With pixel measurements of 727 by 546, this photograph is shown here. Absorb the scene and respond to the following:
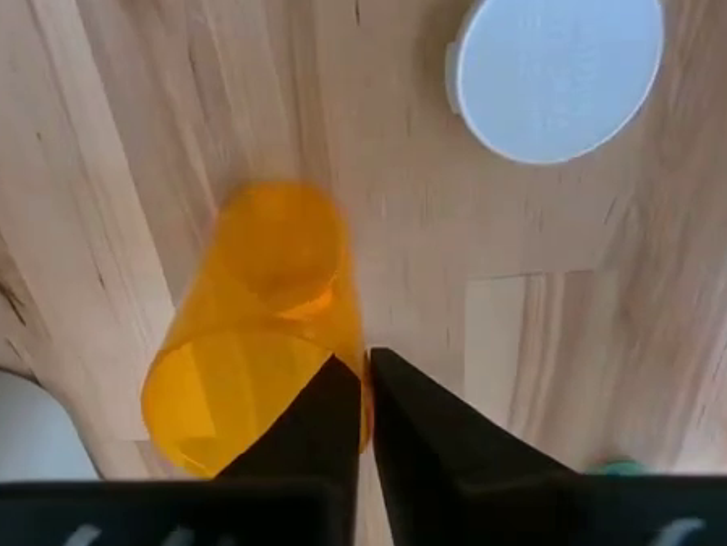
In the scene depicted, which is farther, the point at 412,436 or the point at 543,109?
the point at 543,109

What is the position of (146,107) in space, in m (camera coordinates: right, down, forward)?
(-0.055, -0.041, 0.127)

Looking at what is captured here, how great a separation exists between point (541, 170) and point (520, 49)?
0.033 m

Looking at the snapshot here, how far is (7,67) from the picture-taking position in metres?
0.121

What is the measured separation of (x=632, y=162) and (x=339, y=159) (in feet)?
0.246

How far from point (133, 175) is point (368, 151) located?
0.063 m

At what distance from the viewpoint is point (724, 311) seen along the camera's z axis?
164mm

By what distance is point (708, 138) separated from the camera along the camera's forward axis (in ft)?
0.452

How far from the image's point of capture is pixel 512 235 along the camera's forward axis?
0.149 metres

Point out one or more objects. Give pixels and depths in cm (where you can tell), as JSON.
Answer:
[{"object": "uncapped orange bottle", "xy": [253, 318]}, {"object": "loose white cap", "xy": [554, 68], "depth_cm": 12.2}]

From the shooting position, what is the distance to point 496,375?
0.572ft

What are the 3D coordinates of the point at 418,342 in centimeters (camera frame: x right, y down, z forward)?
(1.7, 2.2, 16.6)

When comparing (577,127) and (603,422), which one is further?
(603,422)

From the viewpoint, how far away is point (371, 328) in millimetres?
163

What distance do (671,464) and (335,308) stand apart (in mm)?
158

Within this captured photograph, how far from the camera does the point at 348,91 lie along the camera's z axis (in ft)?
0.420

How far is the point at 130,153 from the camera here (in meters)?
0.133

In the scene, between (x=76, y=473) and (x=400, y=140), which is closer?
(x=400, y=140)
